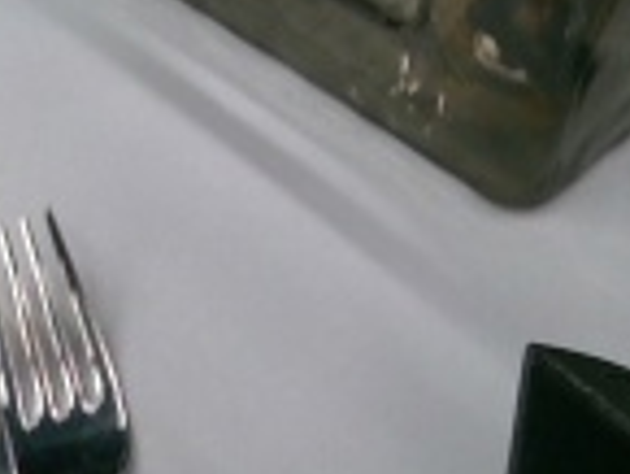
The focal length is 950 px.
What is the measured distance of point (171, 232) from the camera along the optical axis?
0.22 metres

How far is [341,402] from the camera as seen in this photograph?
7.42 inches

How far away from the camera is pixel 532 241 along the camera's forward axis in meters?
0.22

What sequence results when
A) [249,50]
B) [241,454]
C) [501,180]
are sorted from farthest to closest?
[249,50] → [501,180] → [241,454]

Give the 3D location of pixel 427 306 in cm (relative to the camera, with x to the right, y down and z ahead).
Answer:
(2.3, 1.5, 20.4)

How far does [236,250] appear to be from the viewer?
0.21 meters

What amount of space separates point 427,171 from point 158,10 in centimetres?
9.4

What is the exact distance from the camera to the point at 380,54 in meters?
0.22

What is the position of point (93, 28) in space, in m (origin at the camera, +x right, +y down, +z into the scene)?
(-0.063, -0.058, 0.266)

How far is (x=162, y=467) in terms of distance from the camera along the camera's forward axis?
17.8 cm

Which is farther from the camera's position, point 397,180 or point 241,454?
point 397,180

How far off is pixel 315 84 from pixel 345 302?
69 mm

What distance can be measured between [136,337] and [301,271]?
0.04 metres

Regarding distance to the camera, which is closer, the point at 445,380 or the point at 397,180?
the point at 445,380

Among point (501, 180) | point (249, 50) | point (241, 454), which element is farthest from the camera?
point (249, 50)

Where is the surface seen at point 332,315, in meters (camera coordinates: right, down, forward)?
(0.003, 0.017, 0.202)

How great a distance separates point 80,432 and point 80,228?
0.06 m

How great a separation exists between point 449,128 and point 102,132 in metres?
0.09

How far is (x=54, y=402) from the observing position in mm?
186

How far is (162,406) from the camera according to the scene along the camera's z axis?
18.7 cm

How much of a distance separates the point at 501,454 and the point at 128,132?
120mm

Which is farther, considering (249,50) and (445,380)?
(249,50)

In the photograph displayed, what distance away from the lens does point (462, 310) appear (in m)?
0.20
